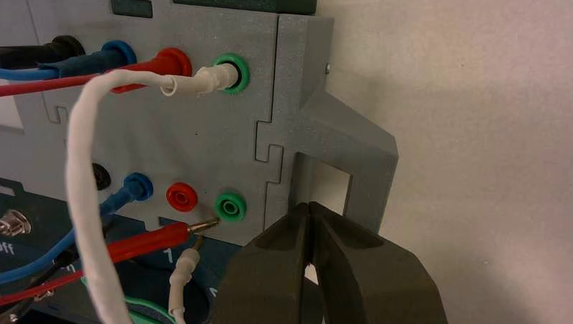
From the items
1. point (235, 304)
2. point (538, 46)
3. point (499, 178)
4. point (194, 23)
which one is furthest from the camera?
point (499, 178)

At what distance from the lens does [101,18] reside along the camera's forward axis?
10.9cm

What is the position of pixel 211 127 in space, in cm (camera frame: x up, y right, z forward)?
(1.3, -2.9, 11.7)

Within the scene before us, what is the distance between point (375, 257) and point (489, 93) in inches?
4.32

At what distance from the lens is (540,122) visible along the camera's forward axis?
14.1 centimetres

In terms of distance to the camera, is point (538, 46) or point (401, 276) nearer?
point (401, 276)

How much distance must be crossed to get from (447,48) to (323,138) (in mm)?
82

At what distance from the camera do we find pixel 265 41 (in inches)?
3.87

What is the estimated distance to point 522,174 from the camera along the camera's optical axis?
5.99 inches

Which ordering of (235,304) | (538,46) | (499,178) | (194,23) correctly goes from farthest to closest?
(499,178) > (538,46) > (194,23) > (235,304)

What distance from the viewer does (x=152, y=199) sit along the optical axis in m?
0.141

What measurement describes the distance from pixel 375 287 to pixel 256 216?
0.222 feet

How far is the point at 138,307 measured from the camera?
14.7 cm

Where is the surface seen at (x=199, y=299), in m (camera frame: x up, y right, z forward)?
(-0.072, -0.046, 0.160)

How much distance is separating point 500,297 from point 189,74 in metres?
0.213

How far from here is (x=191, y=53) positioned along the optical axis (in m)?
0.106

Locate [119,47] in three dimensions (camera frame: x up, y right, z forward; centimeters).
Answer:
(4.1, -6.0, 10.9)

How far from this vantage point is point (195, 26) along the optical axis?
0.102 m

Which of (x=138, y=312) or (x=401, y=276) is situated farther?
(x=138, y=312)

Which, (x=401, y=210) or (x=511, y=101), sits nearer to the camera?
(x=511, y=101)

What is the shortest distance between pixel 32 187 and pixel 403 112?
197 mm

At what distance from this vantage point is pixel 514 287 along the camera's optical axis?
0.584ft

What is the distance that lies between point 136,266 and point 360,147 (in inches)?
5.19
